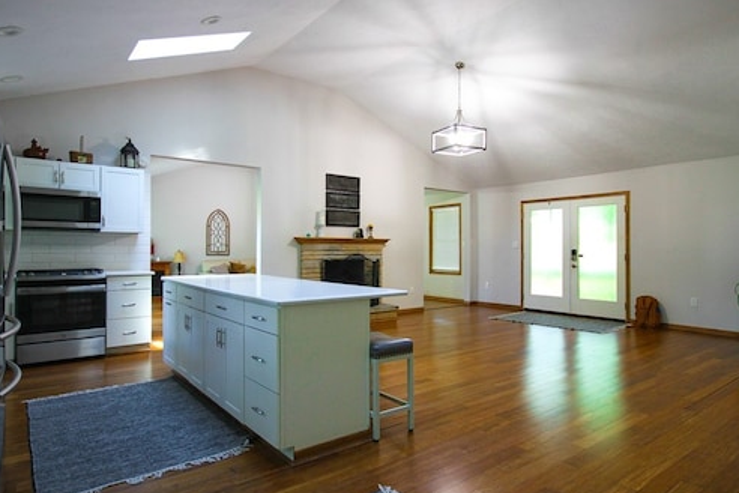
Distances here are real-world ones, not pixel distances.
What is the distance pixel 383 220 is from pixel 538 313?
307 cm

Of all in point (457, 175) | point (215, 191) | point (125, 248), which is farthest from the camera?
point (215, 191)

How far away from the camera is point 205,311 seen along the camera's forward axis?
311cm

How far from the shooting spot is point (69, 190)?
4.40 metres

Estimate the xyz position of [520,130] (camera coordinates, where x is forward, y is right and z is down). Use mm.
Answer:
(6471, 2180, -1681)

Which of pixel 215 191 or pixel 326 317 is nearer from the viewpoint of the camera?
pixel 326 317

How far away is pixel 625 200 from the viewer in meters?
6.77

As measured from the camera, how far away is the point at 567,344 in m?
5.23

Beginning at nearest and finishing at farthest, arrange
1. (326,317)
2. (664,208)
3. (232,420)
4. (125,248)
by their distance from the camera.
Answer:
(326,317), (232,420), (125,248), (664,208)

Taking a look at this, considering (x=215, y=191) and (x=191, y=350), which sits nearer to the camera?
(x=191, y=350)

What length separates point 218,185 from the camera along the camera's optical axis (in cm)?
1056

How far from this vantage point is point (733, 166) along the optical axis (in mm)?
5702

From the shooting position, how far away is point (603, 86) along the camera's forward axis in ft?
16.6

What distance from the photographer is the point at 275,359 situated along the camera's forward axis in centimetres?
228

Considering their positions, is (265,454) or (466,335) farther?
(466,335)

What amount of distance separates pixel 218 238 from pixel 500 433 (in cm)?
905

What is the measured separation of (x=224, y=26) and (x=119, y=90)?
1.93m

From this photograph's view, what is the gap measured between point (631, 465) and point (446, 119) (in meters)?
5.39

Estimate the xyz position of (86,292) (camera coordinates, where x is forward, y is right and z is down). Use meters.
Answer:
(4.39, -2.80, 0.45)

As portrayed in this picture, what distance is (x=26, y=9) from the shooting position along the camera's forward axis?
251 cm

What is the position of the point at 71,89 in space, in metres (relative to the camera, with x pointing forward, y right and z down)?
(4.61, -3.09, -1.63)

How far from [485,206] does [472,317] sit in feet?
8.13

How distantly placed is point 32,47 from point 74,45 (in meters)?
0.27
